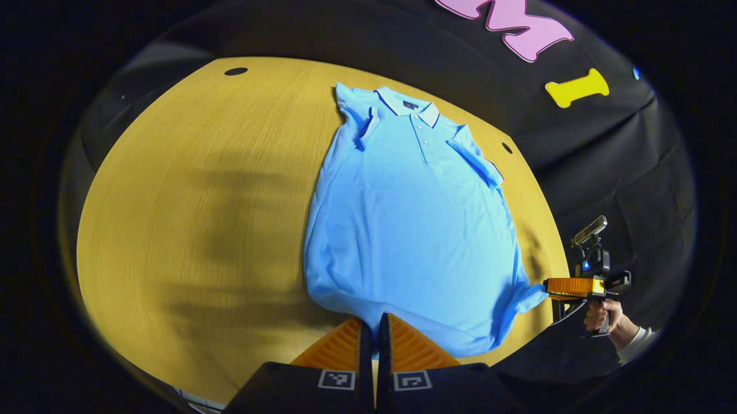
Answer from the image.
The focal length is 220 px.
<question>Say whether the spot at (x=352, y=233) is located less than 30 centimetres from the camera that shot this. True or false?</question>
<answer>True.</answer>
